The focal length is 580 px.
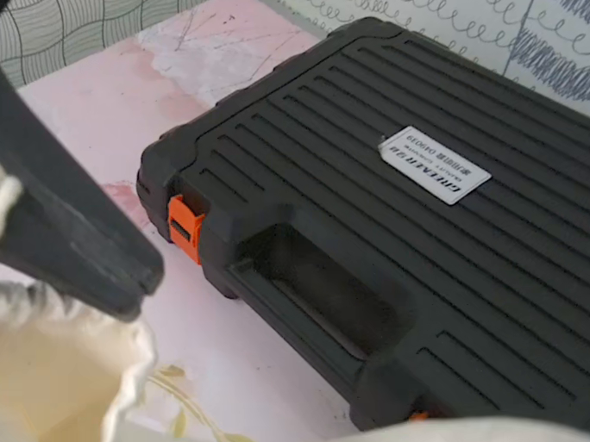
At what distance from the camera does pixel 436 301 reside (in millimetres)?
388

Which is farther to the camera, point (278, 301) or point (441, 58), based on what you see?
point (441, 58)

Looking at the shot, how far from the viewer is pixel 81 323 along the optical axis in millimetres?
102

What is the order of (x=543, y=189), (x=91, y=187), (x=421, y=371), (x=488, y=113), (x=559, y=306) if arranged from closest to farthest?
(x=91, y=187) < (x=421, y=371) < (x=559, y=306) < (x=543, y=189) < (x=488, y=113)

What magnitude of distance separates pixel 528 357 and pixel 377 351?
0.077 m

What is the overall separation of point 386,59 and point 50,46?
420 mm

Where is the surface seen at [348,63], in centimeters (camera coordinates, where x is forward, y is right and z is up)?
(54.6, 3.5, 12.2)

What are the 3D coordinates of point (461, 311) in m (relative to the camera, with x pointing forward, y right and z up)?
(0.383, 0.092, -0.053)

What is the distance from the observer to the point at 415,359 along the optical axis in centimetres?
35.7

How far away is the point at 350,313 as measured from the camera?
42.2cm

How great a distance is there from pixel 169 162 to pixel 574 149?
284 mm

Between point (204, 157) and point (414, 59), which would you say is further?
point (414, 59)

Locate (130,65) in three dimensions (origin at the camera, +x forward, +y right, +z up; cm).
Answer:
(68.1, -19.5, 17.0)

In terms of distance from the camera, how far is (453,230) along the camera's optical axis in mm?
428

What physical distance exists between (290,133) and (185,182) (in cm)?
9.3

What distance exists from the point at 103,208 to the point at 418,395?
0.956 feet

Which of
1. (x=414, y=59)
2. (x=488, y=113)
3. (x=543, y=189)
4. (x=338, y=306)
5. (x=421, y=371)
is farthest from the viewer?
(x=414, y=59)

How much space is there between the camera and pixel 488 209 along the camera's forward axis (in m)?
0.442

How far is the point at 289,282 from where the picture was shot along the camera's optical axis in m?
0.455

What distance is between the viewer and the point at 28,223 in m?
0.083

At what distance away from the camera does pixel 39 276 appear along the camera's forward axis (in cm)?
8.8

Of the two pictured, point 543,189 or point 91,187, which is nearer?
point 91,187

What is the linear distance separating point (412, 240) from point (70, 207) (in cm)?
35.0
